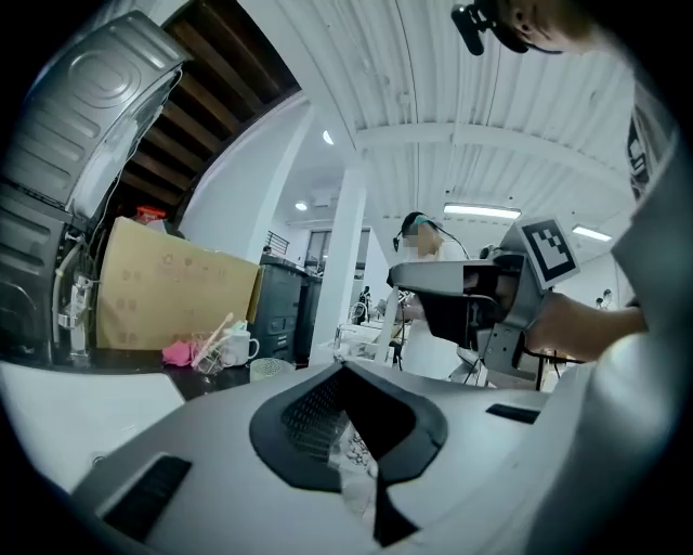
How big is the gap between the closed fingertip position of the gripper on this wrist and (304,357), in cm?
173.9

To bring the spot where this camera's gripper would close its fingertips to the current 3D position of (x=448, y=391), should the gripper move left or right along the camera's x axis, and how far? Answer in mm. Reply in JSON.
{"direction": "right", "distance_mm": 34}

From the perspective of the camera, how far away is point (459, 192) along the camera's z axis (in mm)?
1960

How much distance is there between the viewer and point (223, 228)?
0.911 meters

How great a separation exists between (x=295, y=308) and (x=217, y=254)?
0.974m

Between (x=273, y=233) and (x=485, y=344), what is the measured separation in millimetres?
5998

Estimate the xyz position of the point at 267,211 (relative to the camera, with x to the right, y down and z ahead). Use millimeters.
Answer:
(-443, -376, 837)

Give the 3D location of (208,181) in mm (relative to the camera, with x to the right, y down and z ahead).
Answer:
(-1544, -1084, 1346)

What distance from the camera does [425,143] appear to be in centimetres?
139.3

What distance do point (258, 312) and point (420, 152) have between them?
7.499ft

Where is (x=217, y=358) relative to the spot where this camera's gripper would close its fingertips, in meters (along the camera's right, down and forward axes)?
(-0.337, 0.151, 0.218)

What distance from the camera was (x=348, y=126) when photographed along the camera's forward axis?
1.183 meters

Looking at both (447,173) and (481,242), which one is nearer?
(447,173)

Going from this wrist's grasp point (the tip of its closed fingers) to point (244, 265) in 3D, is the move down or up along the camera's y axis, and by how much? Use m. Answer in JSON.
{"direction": "up", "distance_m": 0.103}

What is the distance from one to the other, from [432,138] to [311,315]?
2174mm

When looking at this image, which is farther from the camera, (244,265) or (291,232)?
(291,232)

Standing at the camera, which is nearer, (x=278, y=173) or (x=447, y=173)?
(x=278, y=173)

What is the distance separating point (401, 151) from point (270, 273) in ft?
6.318

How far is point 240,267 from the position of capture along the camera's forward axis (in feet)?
1.800

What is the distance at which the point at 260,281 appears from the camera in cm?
65.1

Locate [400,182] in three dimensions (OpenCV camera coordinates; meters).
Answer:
(0.772, -1.375, 2.093)

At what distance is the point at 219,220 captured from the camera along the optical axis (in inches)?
38.12

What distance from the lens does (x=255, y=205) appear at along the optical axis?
824 millimetres

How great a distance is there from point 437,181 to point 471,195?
62.9 centimetres

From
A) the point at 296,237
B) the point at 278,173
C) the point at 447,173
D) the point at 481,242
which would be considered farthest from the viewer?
the point at 296,237

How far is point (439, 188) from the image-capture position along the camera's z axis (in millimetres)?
1995

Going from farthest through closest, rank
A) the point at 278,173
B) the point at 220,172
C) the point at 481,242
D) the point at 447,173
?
1. the point at 481,242
2. the point at 447,173
3. the point at 220,172
4. the point at 278,173
